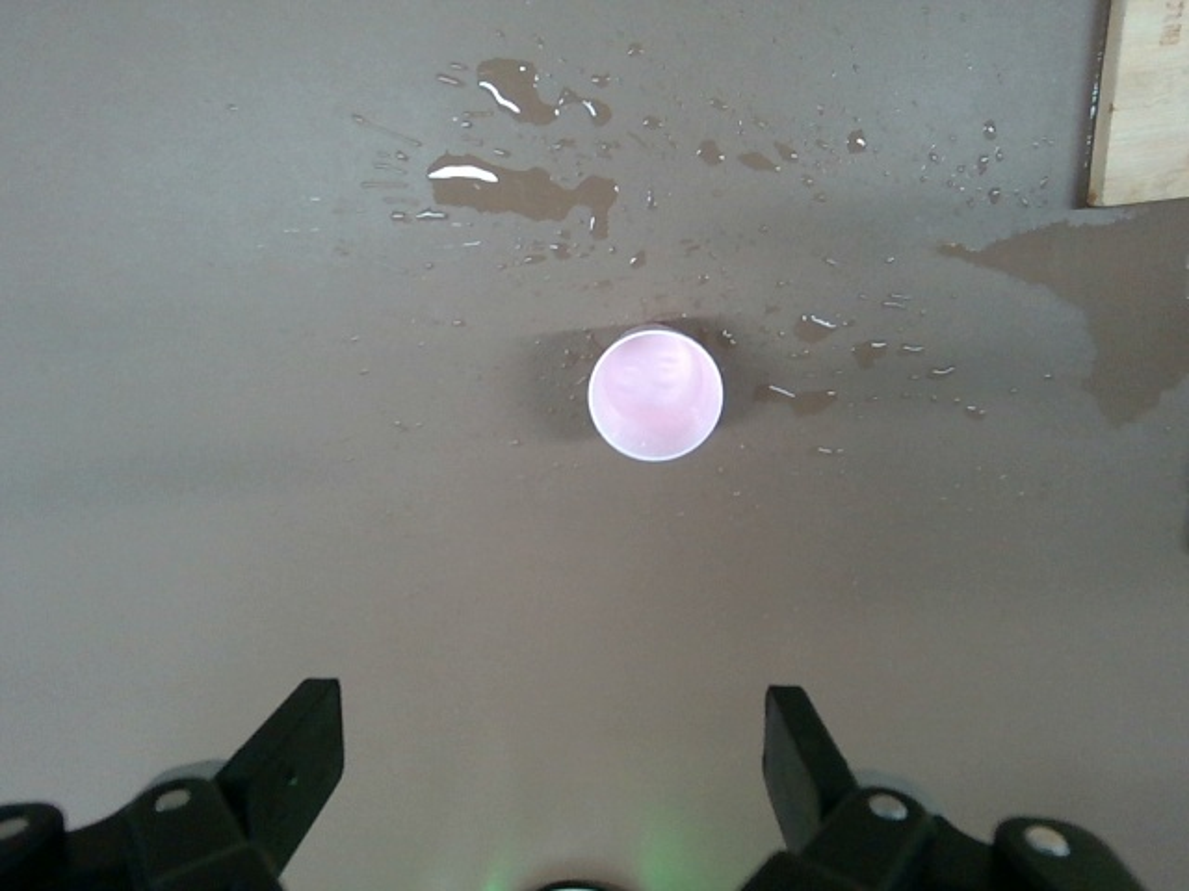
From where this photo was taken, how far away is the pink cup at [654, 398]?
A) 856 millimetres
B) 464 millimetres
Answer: B
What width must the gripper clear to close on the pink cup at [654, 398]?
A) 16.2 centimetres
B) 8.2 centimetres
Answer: B
